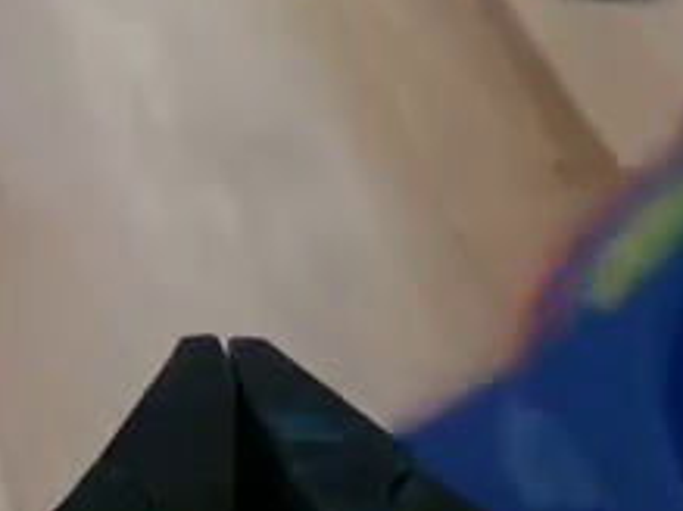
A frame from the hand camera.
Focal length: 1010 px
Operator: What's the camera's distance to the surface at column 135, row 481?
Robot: around 7.1 cm
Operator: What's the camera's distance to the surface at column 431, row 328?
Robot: around 20.6 cm
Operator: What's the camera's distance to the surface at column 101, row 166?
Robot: around 22.5 cm
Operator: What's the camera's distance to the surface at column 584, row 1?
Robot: around 22.7 cm
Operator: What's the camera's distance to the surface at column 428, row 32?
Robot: around 22.8 cm
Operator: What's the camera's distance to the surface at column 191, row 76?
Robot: around 23.1 cm
